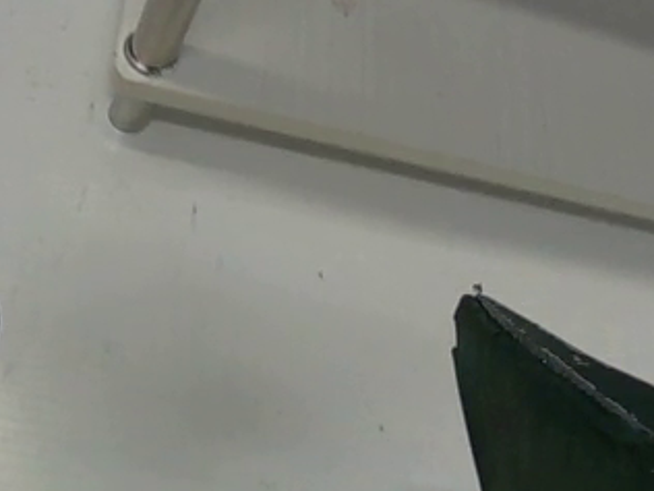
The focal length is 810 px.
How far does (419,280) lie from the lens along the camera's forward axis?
0.512 m

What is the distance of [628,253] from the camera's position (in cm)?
59.2

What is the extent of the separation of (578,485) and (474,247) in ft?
1.469

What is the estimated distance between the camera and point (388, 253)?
510 mm

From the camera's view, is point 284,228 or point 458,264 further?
point 458,264

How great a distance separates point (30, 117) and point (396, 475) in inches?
11.34

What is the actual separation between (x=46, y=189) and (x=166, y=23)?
11.9cm

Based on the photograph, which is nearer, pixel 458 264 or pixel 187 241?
pixel 187 241

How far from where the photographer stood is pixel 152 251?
0.447 m

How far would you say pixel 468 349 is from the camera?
0.145m

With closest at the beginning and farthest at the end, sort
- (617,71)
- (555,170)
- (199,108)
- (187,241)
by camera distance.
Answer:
(199,108)
(187,241)
(555,170)
(617,71)

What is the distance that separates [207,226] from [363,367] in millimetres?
121

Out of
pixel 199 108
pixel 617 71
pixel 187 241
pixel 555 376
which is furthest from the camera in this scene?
pixel 617 71

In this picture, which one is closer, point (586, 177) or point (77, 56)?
point (77, 56)

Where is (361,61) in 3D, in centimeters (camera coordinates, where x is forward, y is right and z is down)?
(47.3, 1.9, -10.8)

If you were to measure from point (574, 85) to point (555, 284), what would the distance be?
0.131m

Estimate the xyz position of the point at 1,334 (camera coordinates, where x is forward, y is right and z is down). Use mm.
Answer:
(398, -165, 45)

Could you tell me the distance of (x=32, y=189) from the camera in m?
0.431

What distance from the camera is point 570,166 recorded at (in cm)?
51.2

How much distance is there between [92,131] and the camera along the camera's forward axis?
1.501ft

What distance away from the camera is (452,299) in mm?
517

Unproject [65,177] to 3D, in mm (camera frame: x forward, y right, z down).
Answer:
(441, -146, -38)

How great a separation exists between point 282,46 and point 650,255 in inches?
12.53
